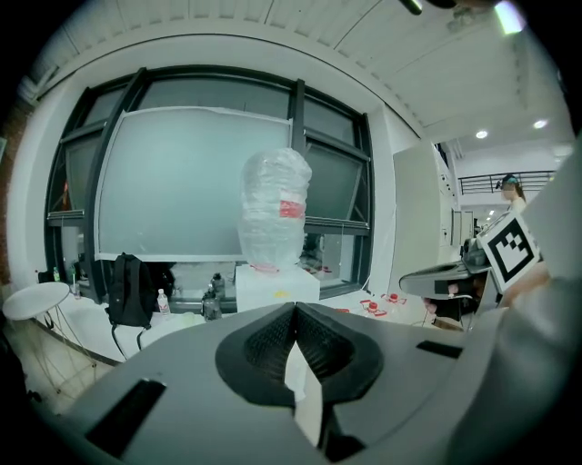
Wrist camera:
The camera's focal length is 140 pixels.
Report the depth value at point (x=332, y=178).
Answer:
Approx. 50.8 inches.
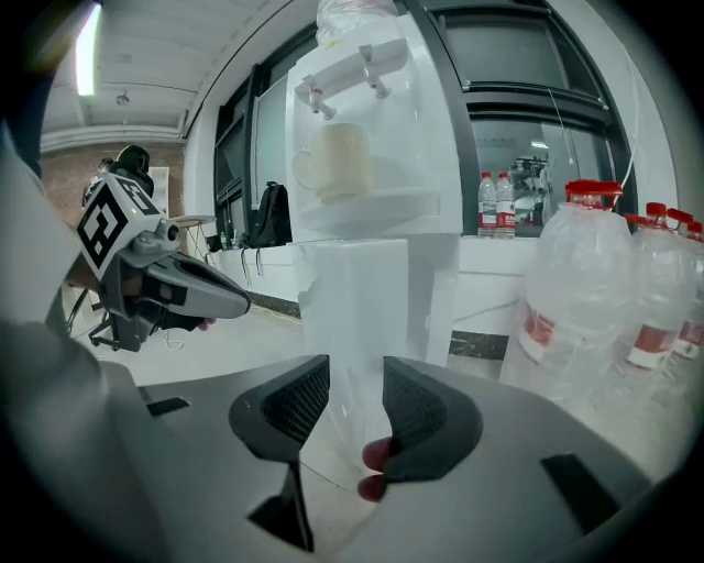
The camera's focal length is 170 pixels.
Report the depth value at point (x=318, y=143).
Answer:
Approx. 7.2 inches.
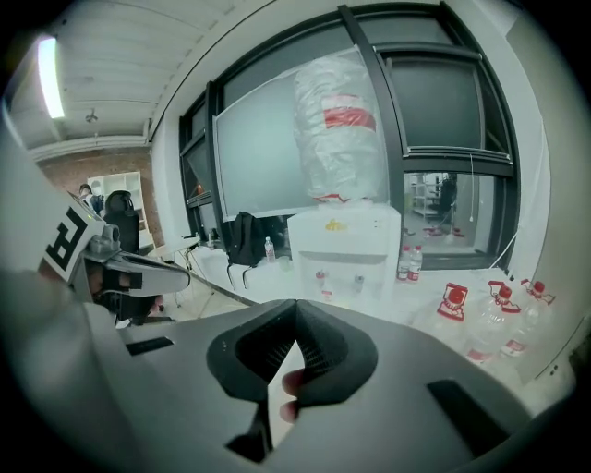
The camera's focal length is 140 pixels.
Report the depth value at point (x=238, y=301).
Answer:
Approx. 48.7 inches.
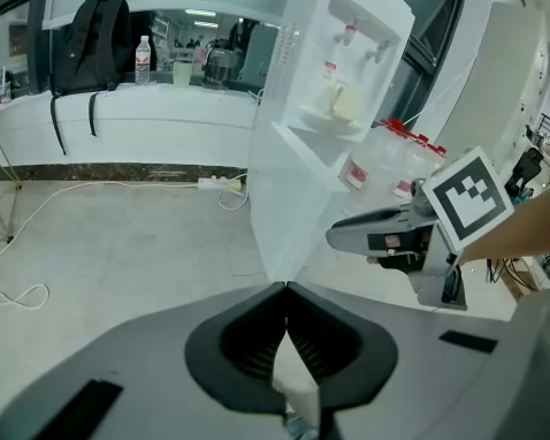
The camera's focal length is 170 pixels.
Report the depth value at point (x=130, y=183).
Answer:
Approx. 25.3 inches.
